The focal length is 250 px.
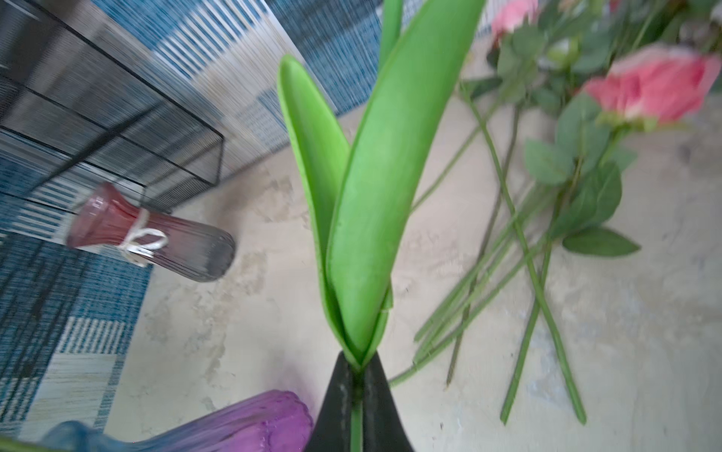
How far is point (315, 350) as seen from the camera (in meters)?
0.345

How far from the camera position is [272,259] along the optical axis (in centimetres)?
45.4

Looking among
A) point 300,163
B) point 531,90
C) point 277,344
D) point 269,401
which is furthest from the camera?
point 277,344

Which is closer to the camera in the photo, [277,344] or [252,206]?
[277,344]

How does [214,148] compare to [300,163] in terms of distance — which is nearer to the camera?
[300,163]

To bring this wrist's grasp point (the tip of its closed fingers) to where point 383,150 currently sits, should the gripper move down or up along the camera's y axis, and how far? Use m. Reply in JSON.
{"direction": "up", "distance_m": 0.066}

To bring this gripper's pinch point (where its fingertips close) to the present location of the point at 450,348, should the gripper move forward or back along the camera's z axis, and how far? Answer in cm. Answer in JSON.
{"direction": "forward", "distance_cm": 17.4}

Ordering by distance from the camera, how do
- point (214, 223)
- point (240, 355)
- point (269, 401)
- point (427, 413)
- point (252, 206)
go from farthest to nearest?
point (214, 223)
point (252, 206)
point (240, 355)
point (269, 401)
point (427, 413)

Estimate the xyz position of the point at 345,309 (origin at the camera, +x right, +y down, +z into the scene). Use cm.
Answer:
(-0.3, 2.3, 7.3)

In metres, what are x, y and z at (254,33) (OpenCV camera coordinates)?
(-0.169, -0.293, 0.419)

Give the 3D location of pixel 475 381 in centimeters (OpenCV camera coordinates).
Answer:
(11.6, 14.4, 24.7)

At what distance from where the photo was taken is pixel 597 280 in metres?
0.232

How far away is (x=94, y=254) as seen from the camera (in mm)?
633

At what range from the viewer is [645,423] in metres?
0.189

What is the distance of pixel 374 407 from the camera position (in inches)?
2.65

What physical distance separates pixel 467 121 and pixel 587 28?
0.465ft

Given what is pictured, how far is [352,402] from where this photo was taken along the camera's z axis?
3.05 inches

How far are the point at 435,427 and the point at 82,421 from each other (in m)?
0.758

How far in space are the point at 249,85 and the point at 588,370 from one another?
611 mm

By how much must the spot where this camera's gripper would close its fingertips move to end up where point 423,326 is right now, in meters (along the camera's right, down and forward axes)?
(0.076, 0.059, 0.194)

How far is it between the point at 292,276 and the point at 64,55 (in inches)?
18.68

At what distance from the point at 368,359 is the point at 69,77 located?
65.2 centimetres

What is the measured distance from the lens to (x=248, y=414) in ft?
0.854

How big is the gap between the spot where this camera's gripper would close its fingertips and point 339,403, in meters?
0.027

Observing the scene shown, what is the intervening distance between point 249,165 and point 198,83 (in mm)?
196

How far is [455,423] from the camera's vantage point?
0.243 metres

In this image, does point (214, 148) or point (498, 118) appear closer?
point (498, 118)
